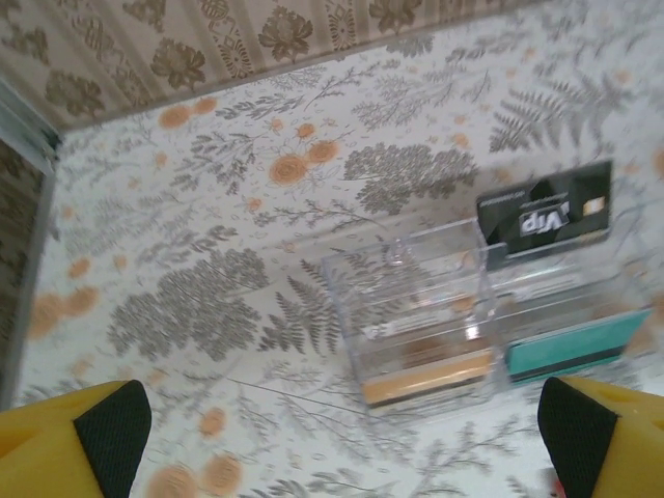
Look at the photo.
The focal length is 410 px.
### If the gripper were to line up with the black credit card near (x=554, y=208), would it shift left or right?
The black credit card near (x=554, y=208) is positioned to the gripper's right.

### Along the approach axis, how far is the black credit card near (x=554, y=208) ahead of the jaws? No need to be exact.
The along-axis distance from the fingertips to the black credit card near (x=554, y=208) works out to 17 centimeters.

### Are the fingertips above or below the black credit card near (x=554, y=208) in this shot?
The fingertips appear below the black credit card near (x=554, y=208) in the shot.

